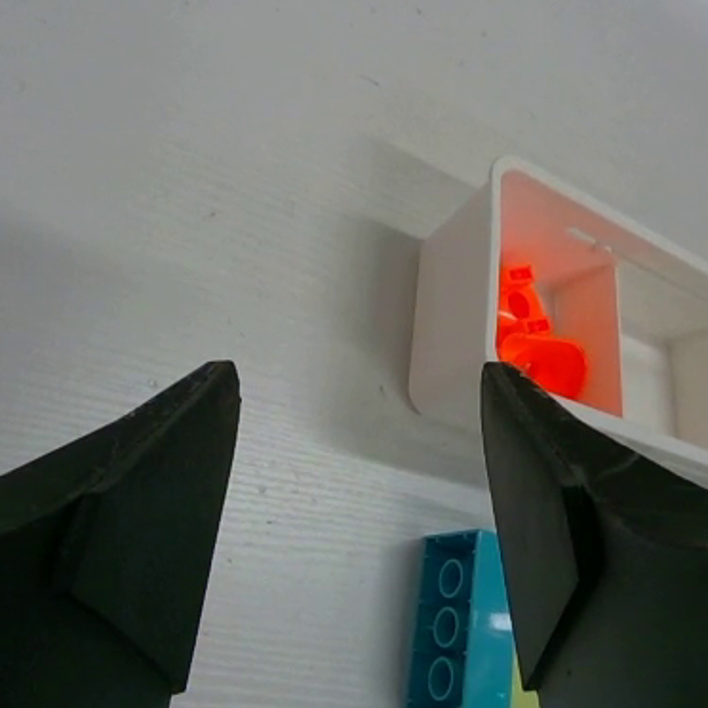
How far in front of the end effector tip, along its axis, is the tray seen at <452, 305>? Tell me briefly.
3.5 inches in the pointing direction.
Sideways move to line up with the tray seen at <452, 305>, please. Answer in a sentence.
My estimate is 1.0 inches to the right.
Is the teal-blue lego seen at <452, 651> within a radius of 4 inches around the gripper fingertips? True or false?
false
